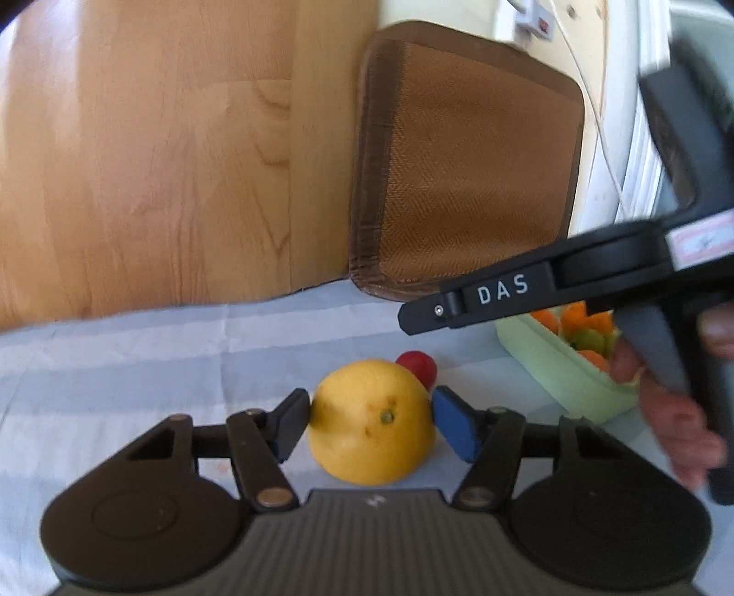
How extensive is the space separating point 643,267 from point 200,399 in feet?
0.811

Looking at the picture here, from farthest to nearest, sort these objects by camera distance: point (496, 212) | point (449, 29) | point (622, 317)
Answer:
point (496, 212), point (449, 29), point (622, 317)

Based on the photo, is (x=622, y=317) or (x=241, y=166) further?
(x=241, y=166)

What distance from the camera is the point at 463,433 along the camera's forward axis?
11.2cm

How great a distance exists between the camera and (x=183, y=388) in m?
0.214

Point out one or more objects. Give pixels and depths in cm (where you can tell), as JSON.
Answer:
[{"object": "tray", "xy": [560, 362], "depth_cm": 20.5}, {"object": "small red fruit", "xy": [418, 365]}, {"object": "yellow lemon", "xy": [372, 422], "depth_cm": 13.9}]

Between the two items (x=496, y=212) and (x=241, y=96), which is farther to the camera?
(x=496, y=212)

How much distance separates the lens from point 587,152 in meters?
0.460

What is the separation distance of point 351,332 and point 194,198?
0.196 metres

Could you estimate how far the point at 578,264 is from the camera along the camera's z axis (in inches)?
3.48

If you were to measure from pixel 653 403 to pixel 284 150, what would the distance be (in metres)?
0.336

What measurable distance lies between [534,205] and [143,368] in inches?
20.56

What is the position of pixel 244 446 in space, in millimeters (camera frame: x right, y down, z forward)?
(-35, 35, 81)

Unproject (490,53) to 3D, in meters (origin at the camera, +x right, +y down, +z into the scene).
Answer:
(0.132, -0.305, 0.294)

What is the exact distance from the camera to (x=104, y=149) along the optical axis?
0.706 ft

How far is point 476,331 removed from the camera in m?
0.309

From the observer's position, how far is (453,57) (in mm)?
285

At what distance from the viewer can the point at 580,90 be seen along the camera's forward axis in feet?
1.226
